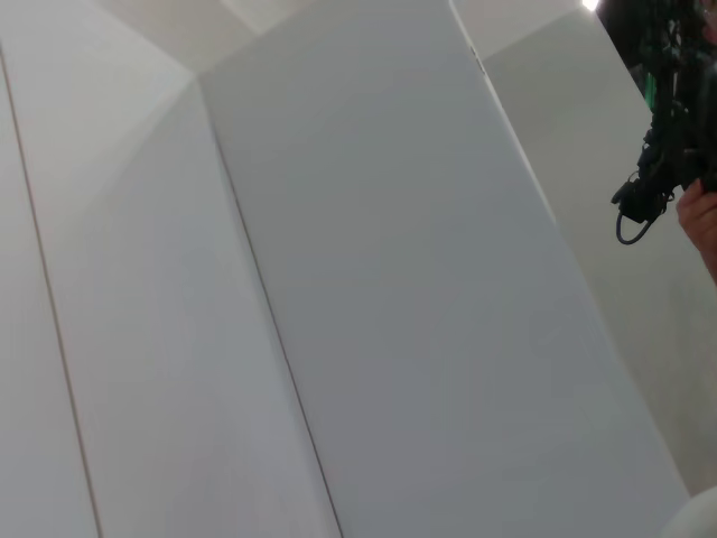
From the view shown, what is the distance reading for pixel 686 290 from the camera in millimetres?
1623

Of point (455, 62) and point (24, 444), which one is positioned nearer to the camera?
point (24, 444)

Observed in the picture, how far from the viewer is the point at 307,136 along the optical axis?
99.9 cm

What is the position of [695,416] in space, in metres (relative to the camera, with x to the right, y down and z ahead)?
(0.783, 0.329, 1.570)

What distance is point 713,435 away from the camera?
1.55 metres

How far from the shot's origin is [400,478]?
874mm

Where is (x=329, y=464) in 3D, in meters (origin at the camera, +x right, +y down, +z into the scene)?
(-0.028, 0.257, 0.915)

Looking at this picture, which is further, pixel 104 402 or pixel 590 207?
pixel 590 207

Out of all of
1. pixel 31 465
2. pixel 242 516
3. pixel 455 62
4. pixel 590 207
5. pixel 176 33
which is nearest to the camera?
pixel 31 465

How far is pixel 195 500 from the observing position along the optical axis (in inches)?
26.59

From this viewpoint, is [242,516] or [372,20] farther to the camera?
[372,20]

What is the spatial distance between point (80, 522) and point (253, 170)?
0.61 meters

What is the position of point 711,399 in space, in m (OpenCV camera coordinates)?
(0.818, 0.289, 1.563)

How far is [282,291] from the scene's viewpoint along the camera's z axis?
3.217 feet

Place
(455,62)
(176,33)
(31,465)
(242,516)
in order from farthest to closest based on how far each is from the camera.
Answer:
1. (176,33)
2. (455,62)
3. (242,516)
4. (31,465)

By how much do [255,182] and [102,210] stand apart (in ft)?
1.05

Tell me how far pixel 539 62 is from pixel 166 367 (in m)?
1.50

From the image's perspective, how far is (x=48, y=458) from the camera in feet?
1.75

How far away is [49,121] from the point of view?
0.72 meters

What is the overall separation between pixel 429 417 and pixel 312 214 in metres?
0.33

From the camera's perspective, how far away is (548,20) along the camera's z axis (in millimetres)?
1869

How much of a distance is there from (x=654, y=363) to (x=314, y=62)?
43.71 inches

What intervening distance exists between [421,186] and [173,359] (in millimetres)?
398
